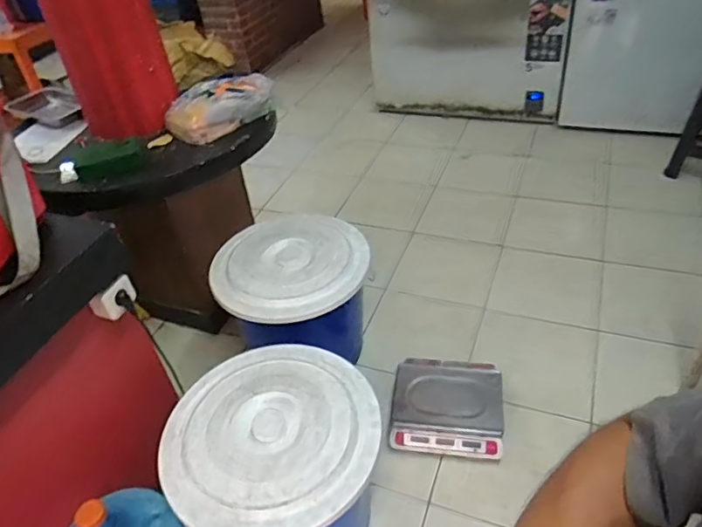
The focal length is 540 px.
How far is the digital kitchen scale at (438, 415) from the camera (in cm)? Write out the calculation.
Endpoints: (390, 410), (503, 410)
True span ≈ 35.8 cm
Span in pixels = 503 - 390 = 113 px
Distance from the camera = focal length * true span / span in pixels = 540 * 35.8 / 113 = 171.1 cm
